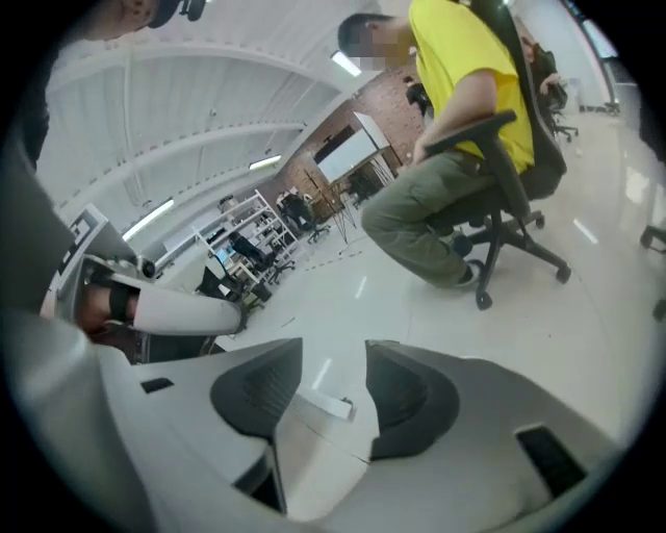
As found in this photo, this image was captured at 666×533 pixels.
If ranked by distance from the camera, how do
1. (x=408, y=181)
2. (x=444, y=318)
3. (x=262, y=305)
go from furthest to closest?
(x=262, y=305) > (x=444, y=318) > (x=408, y=181)

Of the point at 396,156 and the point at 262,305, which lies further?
the point at 396,156

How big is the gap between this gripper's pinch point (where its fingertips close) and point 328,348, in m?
0.89

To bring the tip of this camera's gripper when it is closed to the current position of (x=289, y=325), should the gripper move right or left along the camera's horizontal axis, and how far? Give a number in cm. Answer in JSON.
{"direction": "left", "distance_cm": 37.8}

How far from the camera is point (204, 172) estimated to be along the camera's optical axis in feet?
8.84

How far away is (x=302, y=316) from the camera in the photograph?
132.8 cm

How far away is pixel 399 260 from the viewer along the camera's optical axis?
1.919 feet

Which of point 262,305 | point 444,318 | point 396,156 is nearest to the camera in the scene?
point 444,318

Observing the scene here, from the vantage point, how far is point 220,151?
251.8 cm

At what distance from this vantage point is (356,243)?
192.6 centimetres

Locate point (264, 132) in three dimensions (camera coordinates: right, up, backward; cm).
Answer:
(-164.5, 317.6, -302.3)

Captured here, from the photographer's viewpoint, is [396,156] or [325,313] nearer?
[325,313]

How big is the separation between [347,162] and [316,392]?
1840 millimetres

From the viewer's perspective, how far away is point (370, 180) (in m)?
3.49

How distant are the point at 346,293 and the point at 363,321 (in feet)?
1.21

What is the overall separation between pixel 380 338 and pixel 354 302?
376 mm

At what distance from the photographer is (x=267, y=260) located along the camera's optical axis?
2.60 m

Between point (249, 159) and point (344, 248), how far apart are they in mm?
4140

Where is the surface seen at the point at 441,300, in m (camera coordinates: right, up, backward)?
(0.523, -0.181, -0.650)

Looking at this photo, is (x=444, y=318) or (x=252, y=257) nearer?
(x=444, y=318)

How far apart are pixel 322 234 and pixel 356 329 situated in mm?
2989

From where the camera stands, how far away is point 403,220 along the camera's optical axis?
1.500 feet

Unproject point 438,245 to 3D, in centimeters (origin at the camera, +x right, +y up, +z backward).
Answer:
(37.4, 6.1, -48.9)

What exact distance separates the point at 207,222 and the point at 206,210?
1.065 feet

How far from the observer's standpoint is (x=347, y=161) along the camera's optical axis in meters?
1.45

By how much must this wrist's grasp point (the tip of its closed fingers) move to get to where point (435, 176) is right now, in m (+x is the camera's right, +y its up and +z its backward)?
(0.290, 0.289, -0.247)

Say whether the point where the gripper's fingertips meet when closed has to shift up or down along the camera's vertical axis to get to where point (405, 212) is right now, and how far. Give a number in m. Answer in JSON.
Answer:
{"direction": "up", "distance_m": 0.204}
